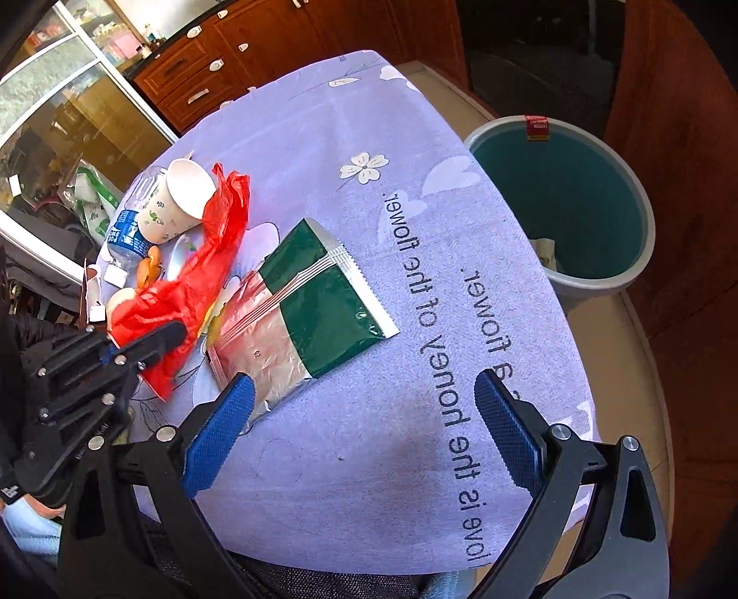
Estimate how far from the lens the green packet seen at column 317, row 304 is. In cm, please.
Approx. 16.5 centimetres.

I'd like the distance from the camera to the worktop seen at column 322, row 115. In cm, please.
Approx. 27.0 centimetres.

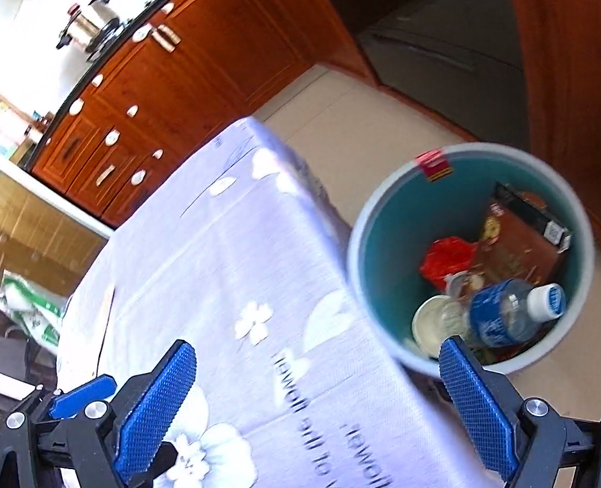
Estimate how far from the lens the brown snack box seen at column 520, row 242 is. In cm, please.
Approx. 26.9 centimetres.

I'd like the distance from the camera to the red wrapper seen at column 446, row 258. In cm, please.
Approx. 40.2 centimetres.

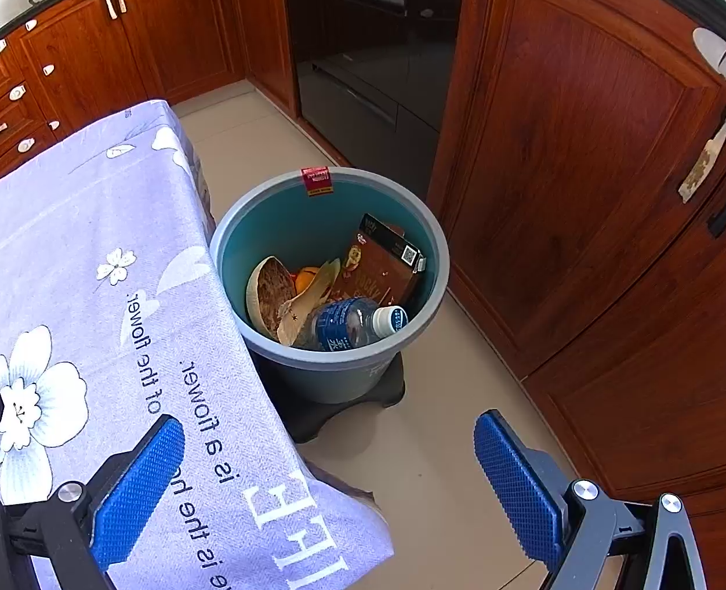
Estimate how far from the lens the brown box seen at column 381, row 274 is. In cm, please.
Approx. 39.5 centimetres.

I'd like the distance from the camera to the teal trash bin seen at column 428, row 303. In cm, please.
Approx. 30.8 centimetres.

